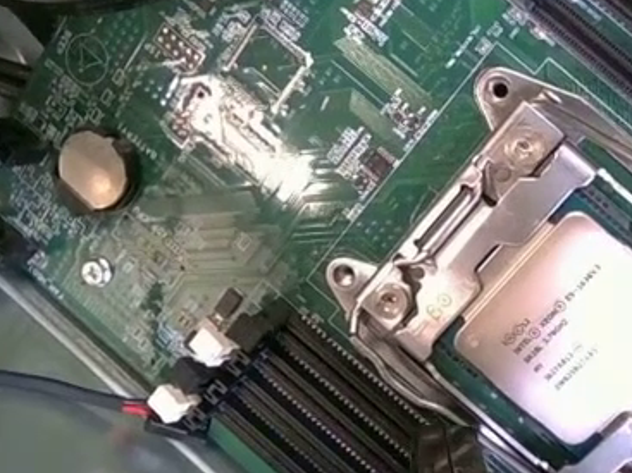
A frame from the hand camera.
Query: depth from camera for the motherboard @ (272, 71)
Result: Close to 6.4 in.
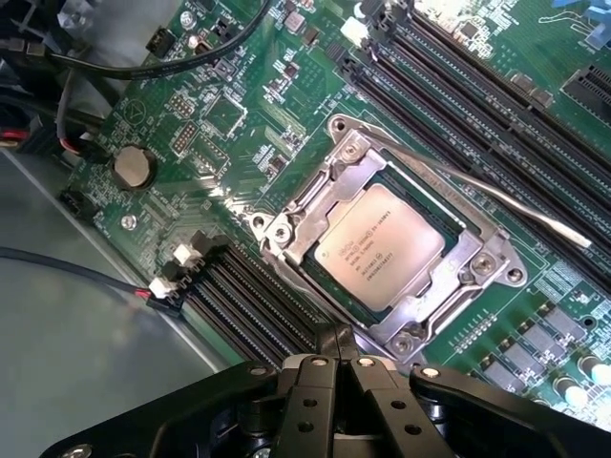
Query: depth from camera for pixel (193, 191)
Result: Close to 7.1 in.
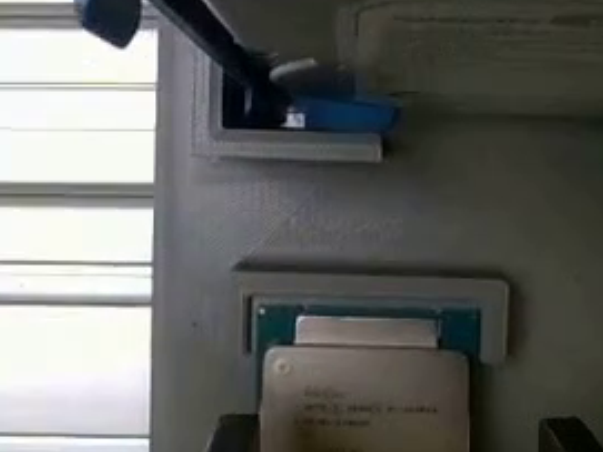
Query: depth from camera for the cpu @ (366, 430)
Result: Close to 6.9 in.
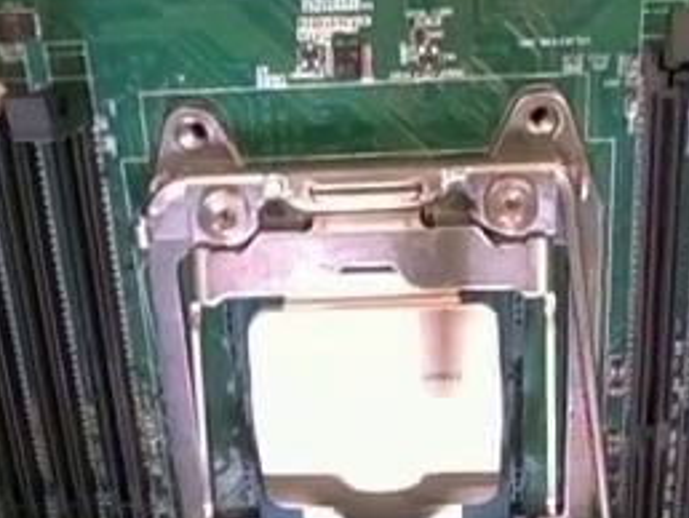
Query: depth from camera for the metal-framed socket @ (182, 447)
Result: Close to 7.5 in.
